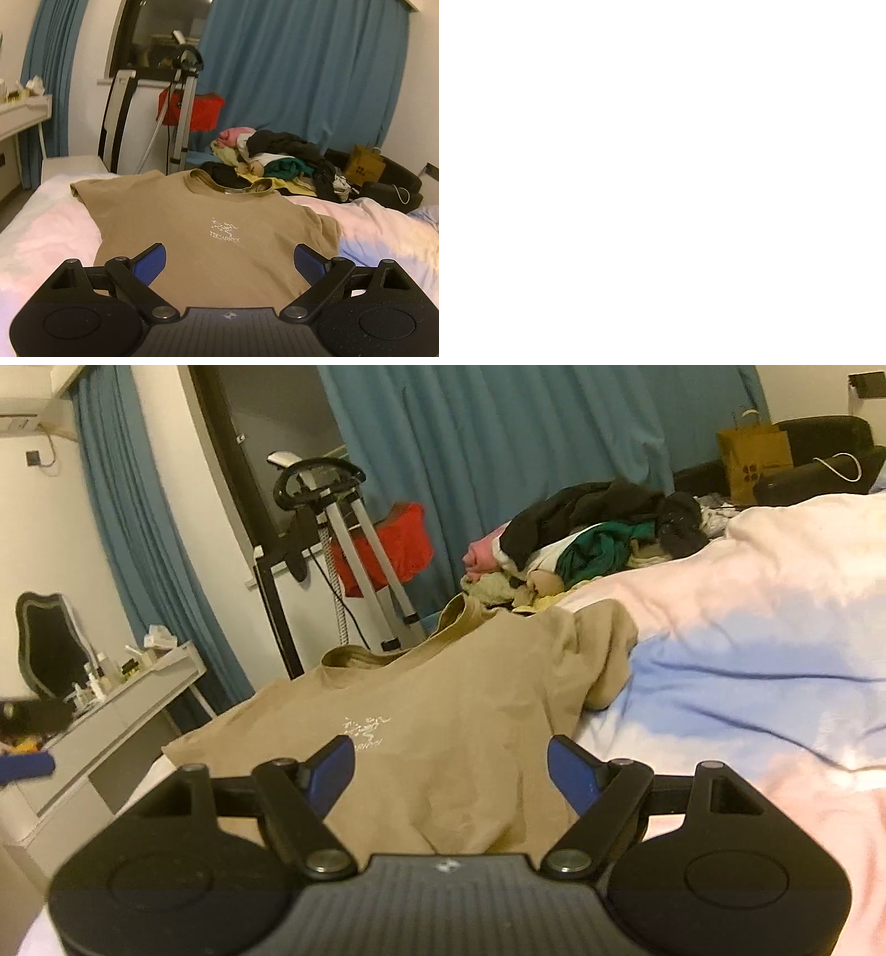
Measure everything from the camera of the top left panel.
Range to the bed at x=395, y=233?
22.2in, roughly.
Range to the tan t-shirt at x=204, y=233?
17.2in, roughly.
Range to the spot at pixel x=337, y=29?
50.2in, roughly.
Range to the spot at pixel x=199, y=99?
45.3in, roughly.
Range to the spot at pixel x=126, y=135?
61.9in, roughly.
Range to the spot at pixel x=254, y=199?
23.5in, roughly.
